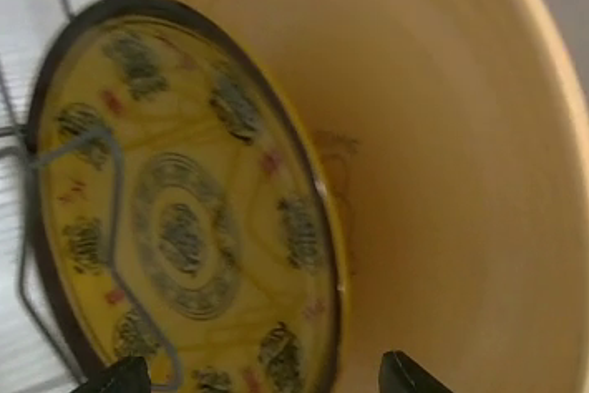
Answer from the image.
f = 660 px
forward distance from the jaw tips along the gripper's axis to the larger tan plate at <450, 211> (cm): 3.1
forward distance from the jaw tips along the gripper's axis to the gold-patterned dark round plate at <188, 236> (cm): 6.6
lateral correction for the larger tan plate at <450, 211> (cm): 4.4 right
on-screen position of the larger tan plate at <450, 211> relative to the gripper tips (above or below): above
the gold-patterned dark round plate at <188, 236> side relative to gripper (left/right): left
